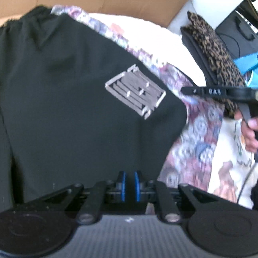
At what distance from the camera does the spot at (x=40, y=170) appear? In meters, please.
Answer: 0.129
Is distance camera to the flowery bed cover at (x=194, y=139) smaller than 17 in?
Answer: Yes.
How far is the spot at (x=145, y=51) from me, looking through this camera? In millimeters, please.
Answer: 265
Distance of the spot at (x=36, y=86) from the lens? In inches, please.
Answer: 6.2
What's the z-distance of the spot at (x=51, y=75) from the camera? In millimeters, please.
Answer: 168
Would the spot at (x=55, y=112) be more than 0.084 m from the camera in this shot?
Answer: Yes.
